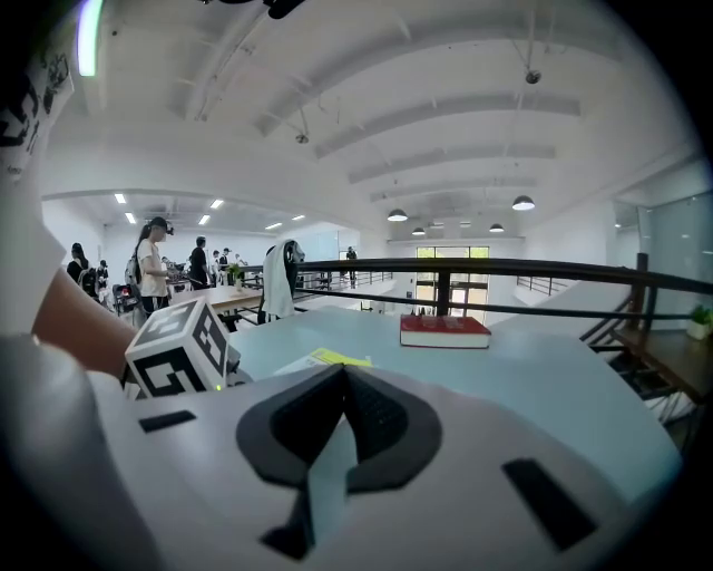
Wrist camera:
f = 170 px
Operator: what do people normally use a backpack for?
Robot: carrying their stuff
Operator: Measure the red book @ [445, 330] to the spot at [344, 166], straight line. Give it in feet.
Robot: 15.6 feet
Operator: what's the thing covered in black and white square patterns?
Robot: a cube with printed markers
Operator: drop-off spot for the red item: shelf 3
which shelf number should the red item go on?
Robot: shelf 3
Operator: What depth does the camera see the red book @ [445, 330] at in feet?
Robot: 1.4 feet
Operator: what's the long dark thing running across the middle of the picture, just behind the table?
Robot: a metal railing
